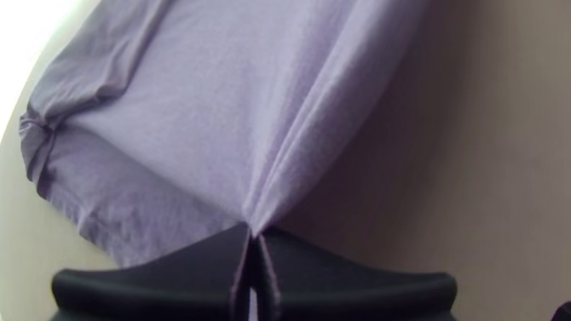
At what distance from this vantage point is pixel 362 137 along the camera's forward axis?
0.165 meters

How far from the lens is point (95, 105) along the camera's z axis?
0.219 meters

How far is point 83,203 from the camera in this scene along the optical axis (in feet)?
0.651

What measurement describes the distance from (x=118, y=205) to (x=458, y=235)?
227mm

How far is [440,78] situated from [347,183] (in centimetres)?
8.9

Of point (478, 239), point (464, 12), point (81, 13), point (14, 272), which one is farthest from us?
point (81, 13)

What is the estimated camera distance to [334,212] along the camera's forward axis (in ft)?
0.525

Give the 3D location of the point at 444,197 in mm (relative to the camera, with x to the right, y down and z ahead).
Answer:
(89, 21, 147)

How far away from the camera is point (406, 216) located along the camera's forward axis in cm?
15.0

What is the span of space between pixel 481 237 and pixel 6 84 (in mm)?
628

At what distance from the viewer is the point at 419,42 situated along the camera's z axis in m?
0.168

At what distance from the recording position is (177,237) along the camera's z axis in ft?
0.581

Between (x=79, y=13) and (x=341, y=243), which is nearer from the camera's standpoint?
(x=341, y=243)

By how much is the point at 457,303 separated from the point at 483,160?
3.25 inches

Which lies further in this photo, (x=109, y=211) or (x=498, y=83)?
(x=109, y=211)

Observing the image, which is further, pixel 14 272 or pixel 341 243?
pixel 14 272

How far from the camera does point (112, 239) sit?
18.7 cm

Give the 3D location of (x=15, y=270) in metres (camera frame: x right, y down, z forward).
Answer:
(-0.307, 0.134, 0.214)

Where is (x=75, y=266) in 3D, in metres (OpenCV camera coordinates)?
(-0.176, 0.093, 0.193)

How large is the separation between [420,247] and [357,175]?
0.178 feet

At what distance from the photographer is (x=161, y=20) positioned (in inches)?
8.88

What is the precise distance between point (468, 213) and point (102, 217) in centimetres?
24.9

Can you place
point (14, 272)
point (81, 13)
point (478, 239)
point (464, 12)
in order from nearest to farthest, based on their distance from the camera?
point (478, 239) < point (464, 12) < point (14, 272) < point (81, 13)
